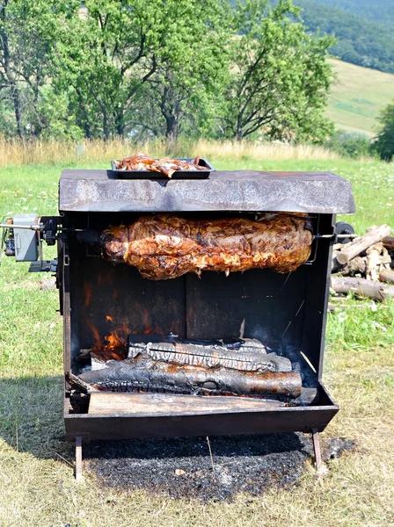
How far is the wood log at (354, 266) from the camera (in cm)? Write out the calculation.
Edges: (339, 270), (366, 270)
Real size ≈ 37.2 cm
Size in the image = 366 − 339 = 27 px
Focal length ≈ 540 px
Depth = focal length × real size ÷ size in the image = 540 × 37.2 ÷ 27 = 744.0 cm
